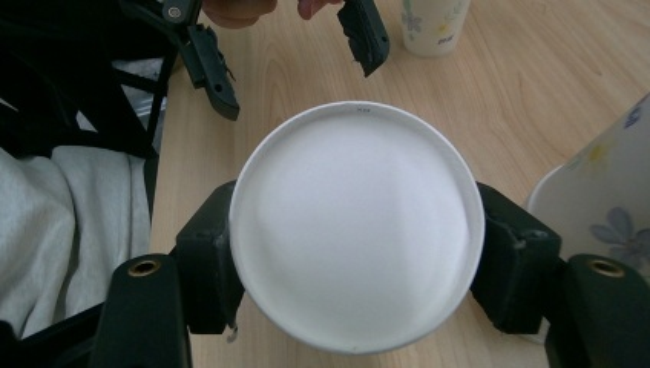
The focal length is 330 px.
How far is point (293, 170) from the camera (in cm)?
8.2
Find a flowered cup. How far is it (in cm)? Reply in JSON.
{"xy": [589, 198], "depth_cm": 10.6}
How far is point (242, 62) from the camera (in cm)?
38.1
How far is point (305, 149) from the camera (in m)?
0.083
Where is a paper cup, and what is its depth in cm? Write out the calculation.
Location: (357, 223)
Edge pixels: (230, 227), (483, 227)
Apparent size = 483 - 230 = 253 px
Real size: about 5.7 cm
Depth = focal length * real size / apparent size = 330 * 5.7 / 253 = 7.4 cm
